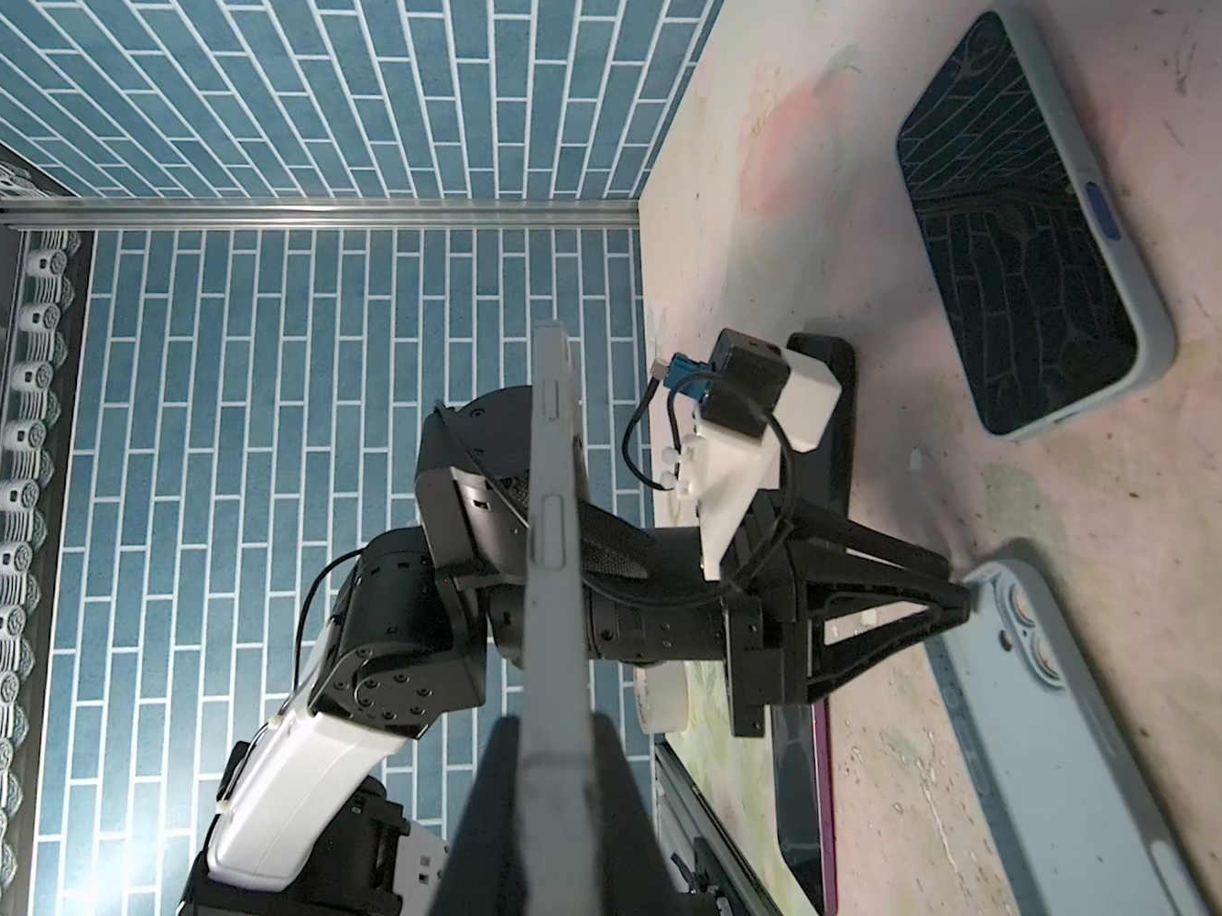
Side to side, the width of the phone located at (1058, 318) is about 7.1 cm.
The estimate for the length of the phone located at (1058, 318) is 15.0 cm.
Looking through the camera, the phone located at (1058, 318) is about 21.6 cm away.
